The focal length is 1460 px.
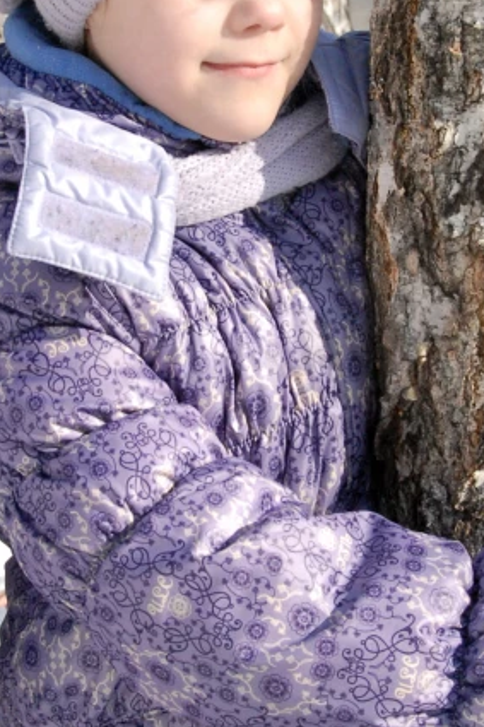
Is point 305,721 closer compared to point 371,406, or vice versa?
point 305,721

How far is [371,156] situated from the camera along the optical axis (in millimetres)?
1341

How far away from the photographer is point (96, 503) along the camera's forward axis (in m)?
1.12

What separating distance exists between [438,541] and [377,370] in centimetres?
23

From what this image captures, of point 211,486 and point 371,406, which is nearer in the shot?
point 211,486

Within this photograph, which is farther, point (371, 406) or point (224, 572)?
point (371, 406)

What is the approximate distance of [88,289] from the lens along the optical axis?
3.94 feet

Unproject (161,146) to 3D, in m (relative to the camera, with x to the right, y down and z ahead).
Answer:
(-0.07, -0.20, 1.32)

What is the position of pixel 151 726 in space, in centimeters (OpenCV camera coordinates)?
(-8, 32, 131)

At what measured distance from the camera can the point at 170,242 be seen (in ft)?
3.95

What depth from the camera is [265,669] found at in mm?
1087

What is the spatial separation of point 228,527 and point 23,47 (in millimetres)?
524

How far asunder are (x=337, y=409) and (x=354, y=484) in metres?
0.09

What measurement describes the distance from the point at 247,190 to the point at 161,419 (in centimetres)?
27

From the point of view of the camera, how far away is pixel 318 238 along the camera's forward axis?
4.52 ft

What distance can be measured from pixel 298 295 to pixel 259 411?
126 mm

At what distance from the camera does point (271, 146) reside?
135cm

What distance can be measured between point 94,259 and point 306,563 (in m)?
0.30

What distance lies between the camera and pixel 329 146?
139cm

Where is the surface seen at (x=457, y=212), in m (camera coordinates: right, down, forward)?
(0.19, -0.13, 1.26)

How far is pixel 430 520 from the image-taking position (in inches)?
51.2
